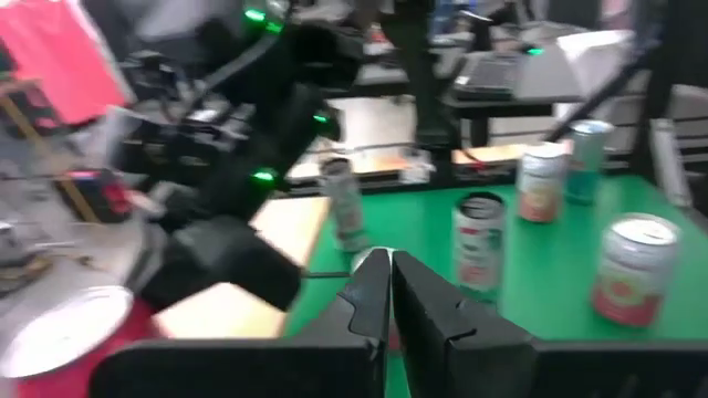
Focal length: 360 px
Tell me which way, left or right, the TCP should go for the red can seen at <66, 343>. left
depth from camera for the red can seen at <66, 343>
I need it in inches. Leave out the unit. 6.9
